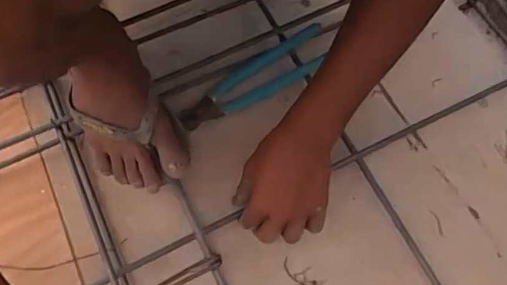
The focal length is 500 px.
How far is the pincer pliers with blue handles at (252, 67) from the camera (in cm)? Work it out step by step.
Endpoints: (179, 114), (318, 33)
Physical size ~ 21.2 cm
Size in pixels = sqrt((318 - 179)**2 + (114 - 33)**2) = 161 px
Depth = focal length * physical size / size in pixels = 500 * 21.2 / 161 = 65.8 cm
